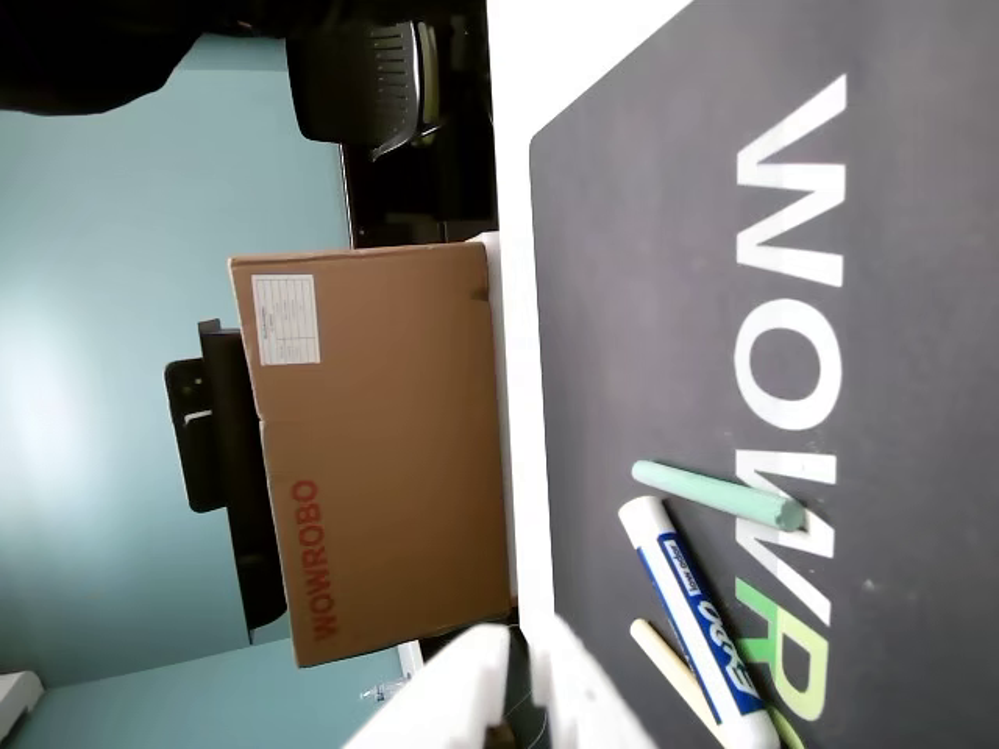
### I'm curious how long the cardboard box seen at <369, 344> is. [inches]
Probably 15.8 inches.

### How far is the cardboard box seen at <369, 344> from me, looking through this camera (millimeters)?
Somewhere near 504 millimeters.

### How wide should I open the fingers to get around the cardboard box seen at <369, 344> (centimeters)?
Probably around 22.2 centimeters.

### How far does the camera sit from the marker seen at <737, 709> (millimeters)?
Depth: 178 millimeters.

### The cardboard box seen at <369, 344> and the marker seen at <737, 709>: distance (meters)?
Approximately 0.407 meters.

